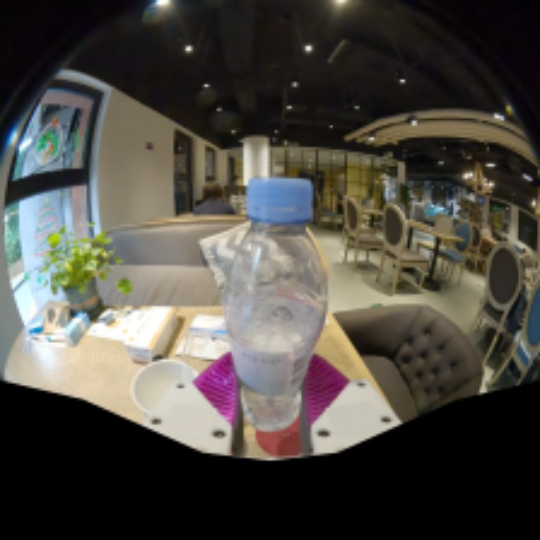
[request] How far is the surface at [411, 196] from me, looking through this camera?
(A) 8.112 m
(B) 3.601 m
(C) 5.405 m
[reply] C
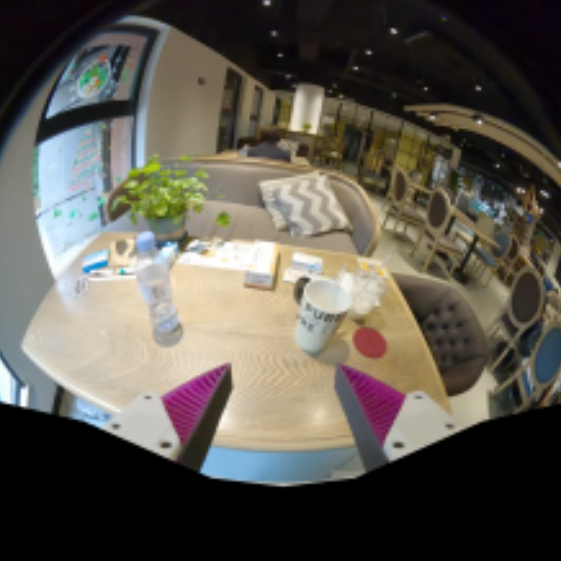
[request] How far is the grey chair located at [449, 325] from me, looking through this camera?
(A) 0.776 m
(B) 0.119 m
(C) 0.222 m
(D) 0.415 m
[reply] A
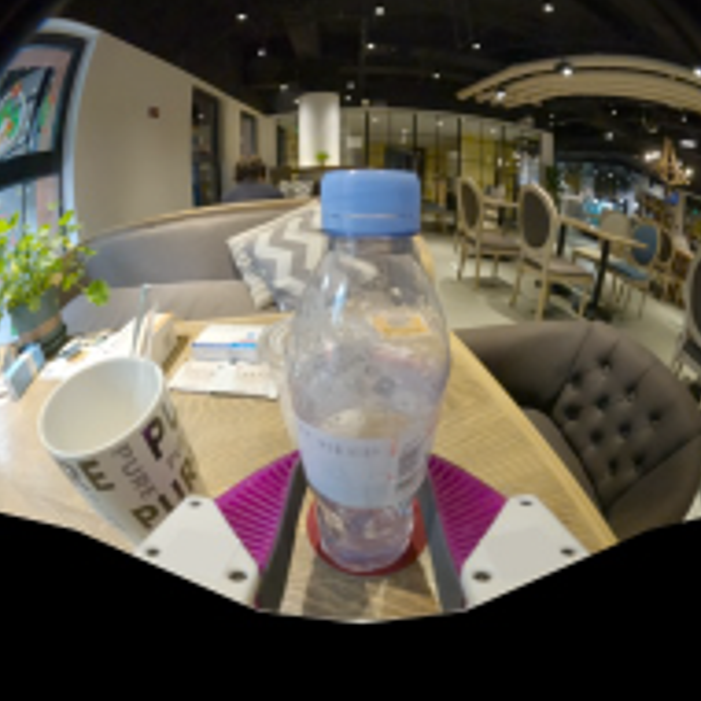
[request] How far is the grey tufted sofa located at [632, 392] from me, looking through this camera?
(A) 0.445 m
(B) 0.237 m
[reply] A
